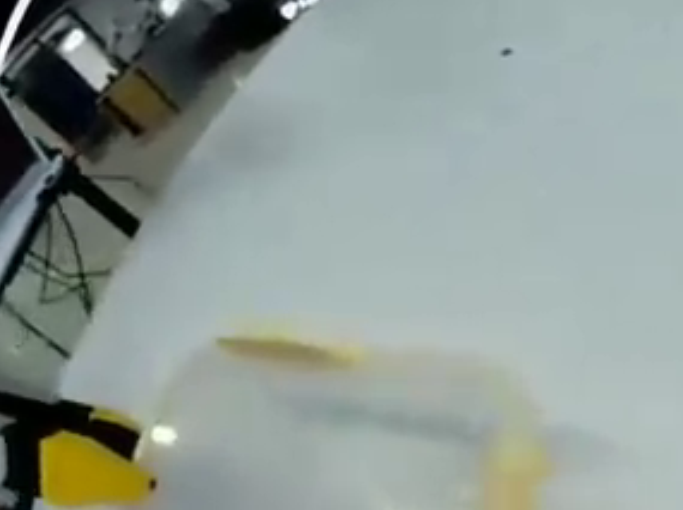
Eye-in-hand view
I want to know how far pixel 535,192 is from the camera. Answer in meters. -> ~0.265m
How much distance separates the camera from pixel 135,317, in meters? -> ~0.494m
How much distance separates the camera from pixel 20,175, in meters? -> ~0.645m
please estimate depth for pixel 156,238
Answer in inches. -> ~23.2in
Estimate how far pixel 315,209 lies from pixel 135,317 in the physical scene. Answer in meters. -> ~0.238m
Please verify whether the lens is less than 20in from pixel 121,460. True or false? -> true
